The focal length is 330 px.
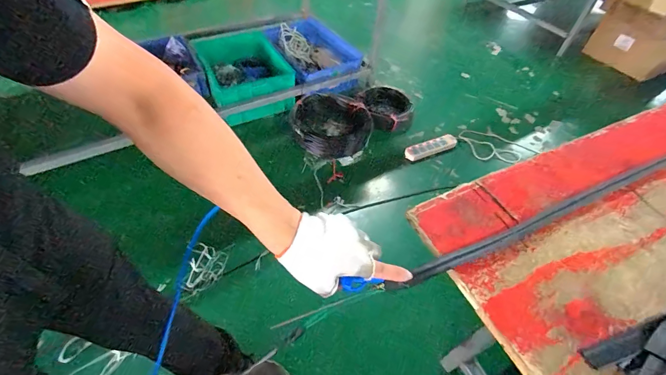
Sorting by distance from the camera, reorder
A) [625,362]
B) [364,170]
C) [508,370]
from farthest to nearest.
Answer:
[364,170]
[508,370]
[625,362]

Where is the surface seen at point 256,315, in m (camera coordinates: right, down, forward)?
(-0.275, 0.460, 1.184)

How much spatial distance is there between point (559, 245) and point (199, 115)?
530mm

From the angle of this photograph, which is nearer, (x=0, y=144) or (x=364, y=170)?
(x=0, y=144)

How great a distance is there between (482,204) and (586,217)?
0.518ft

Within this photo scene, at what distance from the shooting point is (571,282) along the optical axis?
17.96 inches

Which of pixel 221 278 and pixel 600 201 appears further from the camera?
pixel 221 278

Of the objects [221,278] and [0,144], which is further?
[221,278]

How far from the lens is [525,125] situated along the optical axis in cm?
182.7

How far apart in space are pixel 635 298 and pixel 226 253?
116.0cm

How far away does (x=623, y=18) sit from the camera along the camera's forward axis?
1976mm

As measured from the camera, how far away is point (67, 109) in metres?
0.436

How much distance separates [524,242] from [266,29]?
6.983 ft

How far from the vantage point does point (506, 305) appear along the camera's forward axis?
43.2 cm

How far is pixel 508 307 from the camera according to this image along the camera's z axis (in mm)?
431

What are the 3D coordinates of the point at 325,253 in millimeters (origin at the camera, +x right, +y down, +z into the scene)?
(-10, 86, 430)

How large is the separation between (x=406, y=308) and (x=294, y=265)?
2.569 ft

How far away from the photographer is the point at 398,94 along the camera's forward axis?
6.292 ft

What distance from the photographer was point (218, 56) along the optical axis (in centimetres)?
209.7

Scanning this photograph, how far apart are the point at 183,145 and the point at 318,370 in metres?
0.935

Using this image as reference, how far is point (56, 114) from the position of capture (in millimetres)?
430

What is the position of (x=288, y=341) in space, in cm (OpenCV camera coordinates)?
(-15.2, 53.0, 113.4)

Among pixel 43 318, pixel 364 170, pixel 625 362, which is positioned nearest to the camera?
pixel 625 362
